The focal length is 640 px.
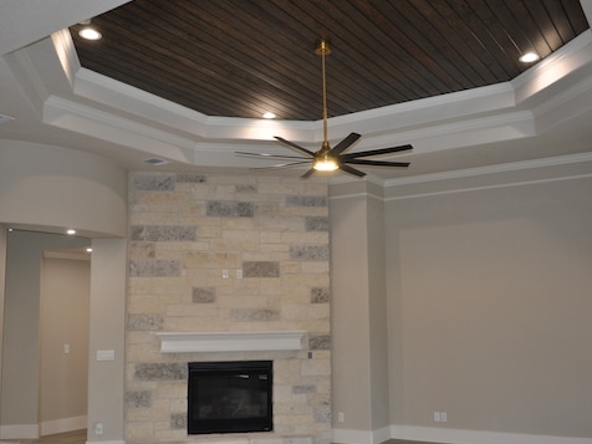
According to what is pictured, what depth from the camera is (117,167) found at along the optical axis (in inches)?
292

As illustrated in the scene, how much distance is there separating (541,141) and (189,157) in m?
3.86

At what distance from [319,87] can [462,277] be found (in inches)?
122

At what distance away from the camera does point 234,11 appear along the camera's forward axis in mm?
4703

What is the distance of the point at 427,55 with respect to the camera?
5.54 meters

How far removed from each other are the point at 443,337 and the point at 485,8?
14.2ft

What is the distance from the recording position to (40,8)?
369 centimetres

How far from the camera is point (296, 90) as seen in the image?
20.6ft

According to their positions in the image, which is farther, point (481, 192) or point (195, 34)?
point (481, 192)

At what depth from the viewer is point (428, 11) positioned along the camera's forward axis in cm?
475

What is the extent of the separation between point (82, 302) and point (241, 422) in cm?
324

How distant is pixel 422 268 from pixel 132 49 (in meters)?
4.50

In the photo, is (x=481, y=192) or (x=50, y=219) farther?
(x=481, y=192)

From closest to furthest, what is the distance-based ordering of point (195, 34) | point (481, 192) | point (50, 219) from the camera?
point (195, 34), point (50, 219), point (481, 192)

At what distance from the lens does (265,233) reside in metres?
7.97

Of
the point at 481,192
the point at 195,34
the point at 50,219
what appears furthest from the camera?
the point at 481,192

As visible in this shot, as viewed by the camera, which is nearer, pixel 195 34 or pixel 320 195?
pixel 195 34

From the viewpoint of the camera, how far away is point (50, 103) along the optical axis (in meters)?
5.89

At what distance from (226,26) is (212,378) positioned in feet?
14.3

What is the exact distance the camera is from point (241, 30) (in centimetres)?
499

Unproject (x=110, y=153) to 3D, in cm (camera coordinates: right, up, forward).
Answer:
(-201, 74, 695)

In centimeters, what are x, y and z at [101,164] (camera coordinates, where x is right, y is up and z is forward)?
(-215, 63, 710)

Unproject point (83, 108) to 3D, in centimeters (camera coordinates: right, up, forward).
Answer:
(-203, 108, 618)
